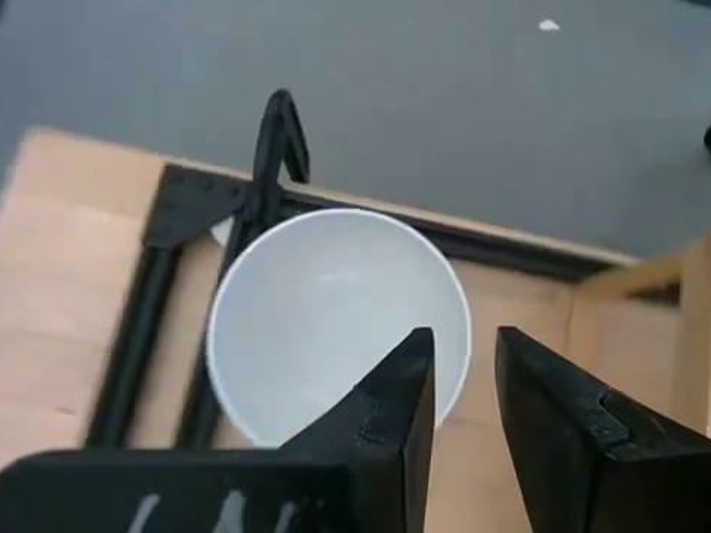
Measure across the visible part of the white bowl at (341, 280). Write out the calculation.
Actual size ≈ 15.4 cm
Opposite edges: (207, 340), (467, 306)
Size in the image = √((467 − 207)² + (340 − 306)²) = 262 px
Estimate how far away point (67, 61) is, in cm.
124.1
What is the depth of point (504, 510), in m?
0.336
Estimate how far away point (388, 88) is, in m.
1.295
